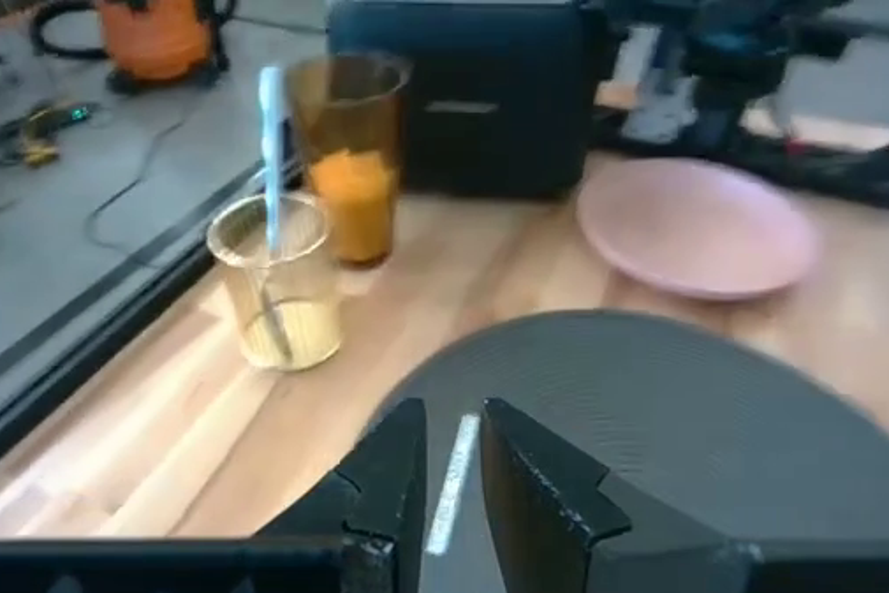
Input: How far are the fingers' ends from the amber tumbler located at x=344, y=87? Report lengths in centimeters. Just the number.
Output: 38.9
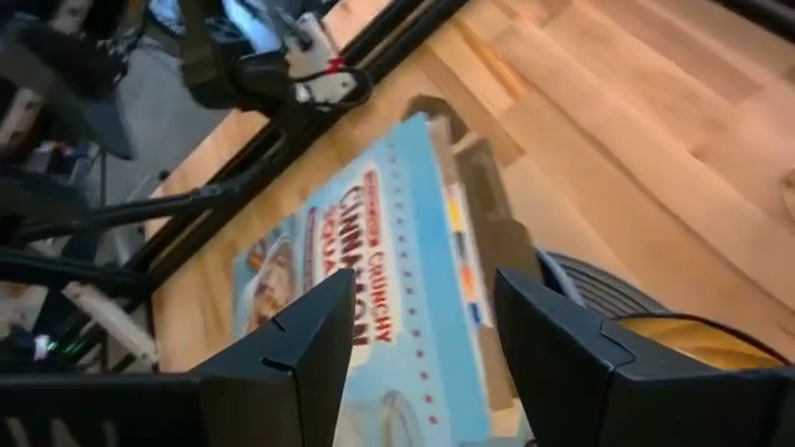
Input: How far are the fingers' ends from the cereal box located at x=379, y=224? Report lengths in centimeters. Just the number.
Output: 15.0
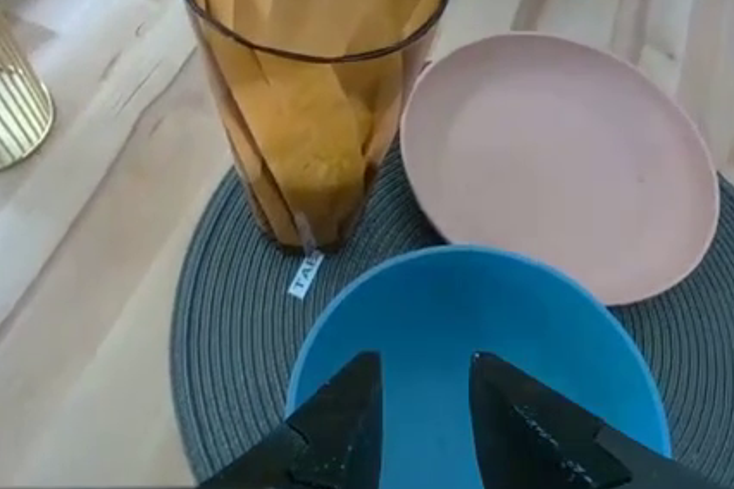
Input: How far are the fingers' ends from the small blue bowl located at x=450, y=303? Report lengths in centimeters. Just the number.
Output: 15.1
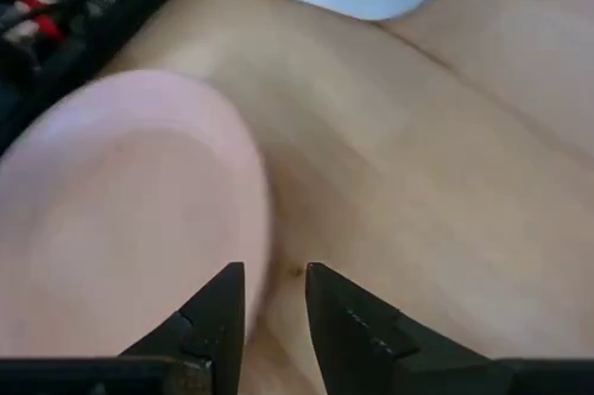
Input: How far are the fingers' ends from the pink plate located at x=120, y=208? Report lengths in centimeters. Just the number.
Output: 13.6
